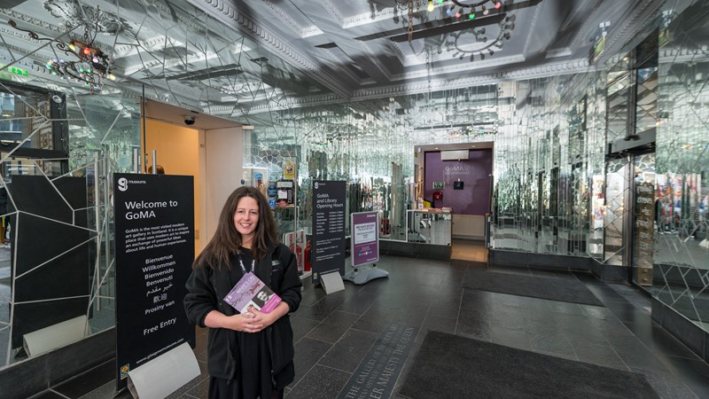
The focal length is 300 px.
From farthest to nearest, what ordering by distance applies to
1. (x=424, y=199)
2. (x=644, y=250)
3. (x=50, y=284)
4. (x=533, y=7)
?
(x=424, y=199), (x=644, y=250), (x=533, y=7), (x=50, y=284)

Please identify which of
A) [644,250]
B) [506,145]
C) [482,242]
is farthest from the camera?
[482,242]

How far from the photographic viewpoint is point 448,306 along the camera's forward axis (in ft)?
12.2

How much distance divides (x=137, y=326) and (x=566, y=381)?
10.2ft

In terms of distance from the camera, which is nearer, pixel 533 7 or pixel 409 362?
pixel 409 362

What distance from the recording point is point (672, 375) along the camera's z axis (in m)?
2.37

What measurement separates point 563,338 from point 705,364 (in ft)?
3.17

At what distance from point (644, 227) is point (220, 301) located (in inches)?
225

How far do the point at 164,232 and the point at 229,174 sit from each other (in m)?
2.25

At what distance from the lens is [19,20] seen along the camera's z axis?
2059 mm

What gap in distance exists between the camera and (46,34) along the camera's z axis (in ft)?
7.22

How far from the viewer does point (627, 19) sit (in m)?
3.91

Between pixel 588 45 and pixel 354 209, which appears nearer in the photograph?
pixel 588 45

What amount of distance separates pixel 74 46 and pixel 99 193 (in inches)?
45.3

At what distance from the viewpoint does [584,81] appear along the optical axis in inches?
201

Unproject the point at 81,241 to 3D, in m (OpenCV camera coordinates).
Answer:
(-2.20, 0.34, 2.45)

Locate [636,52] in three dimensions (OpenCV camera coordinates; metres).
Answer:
(3.93, -2.04, 4.24)

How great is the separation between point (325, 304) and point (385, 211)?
336 cm

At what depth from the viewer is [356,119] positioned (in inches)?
260

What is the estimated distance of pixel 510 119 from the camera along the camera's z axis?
571cm

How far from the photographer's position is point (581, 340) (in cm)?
292

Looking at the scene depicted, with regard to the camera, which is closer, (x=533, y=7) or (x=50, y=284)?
(x=50, y=284)

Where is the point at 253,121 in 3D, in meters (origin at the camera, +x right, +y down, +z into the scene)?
(-1.39, -1.07, 4.18)
